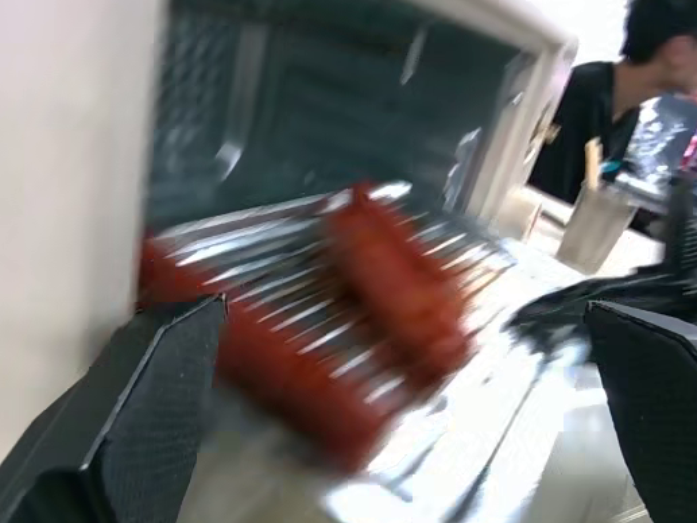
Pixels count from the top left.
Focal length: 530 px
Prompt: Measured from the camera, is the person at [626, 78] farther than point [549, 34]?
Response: yes

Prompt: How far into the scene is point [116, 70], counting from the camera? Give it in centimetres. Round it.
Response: 9 centimetres

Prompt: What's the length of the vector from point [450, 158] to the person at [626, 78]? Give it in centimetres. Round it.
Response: 89 centimetres

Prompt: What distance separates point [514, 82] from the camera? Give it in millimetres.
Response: 346 millimetres

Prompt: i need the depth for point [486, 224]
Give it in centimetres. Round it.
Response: 38 centimetres

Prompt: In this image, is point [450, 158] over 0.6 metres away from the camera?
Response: no

